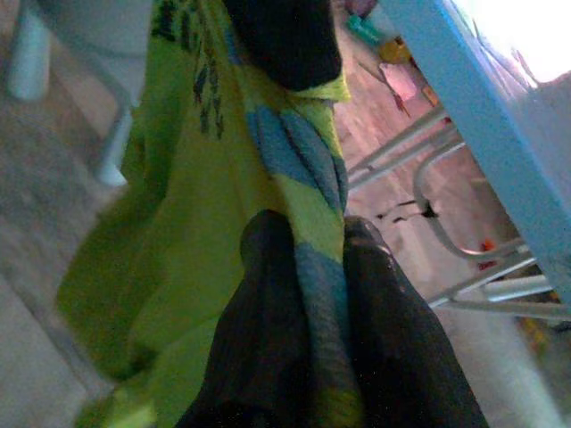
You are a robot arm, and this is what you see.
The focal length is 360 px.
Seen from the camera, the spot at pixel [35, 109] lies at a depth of 83.1 cm.
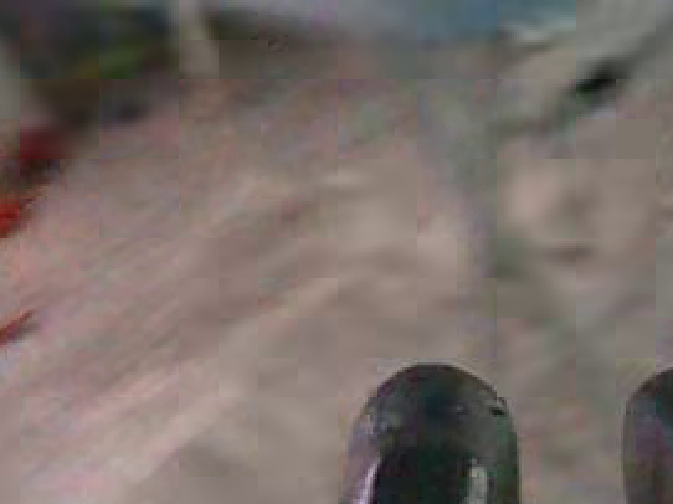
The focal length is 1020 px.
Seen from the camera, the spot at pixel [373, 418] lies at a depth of 9.3 cm.
